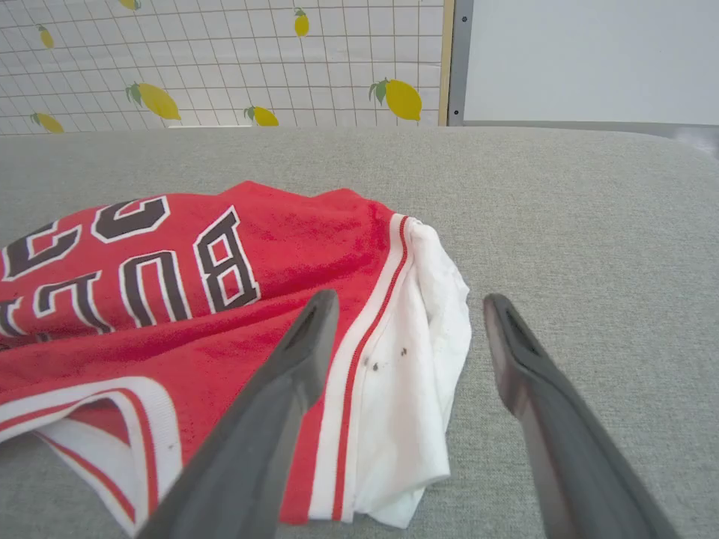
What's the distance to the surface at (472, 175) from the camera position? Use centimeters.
The camera is 30.9 cm from the surface at (472, 175).
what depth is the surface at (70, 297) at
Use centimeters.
Somewhere near 18.3 cm.
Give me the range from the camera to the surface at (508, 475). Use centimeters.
I'd say 14.8 cm.
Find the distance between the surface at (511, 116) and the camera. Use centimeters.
Somewhere near 101.4 cm.
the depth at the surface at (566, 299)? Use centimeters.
About 20.9 cm from the camera.
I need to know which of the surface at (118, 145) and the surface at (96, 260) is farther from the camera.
the surface at (118, 145)
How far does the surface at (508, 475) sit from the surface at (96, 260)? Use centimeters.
Roughly 22.2 cm in a straight line.
